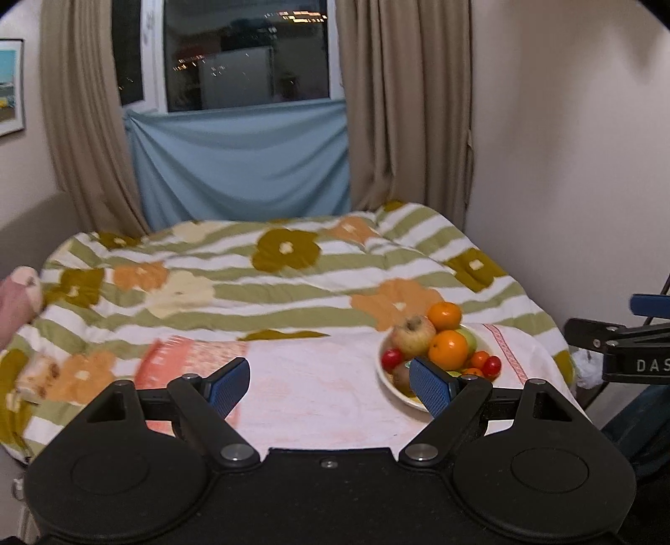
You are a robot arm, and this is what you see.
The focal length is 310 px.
range to the spot at column 408, row 206 (centimetres): 129.6
the spot at column 299, row 167 observed depth (centimetres): 152.0
camera range to the spot at column 307, row 108 (centimetres): 135.6
additional distance the spot at column 135, row 83 beyond the spot at column 398, row 301 (centimetres): 18.9
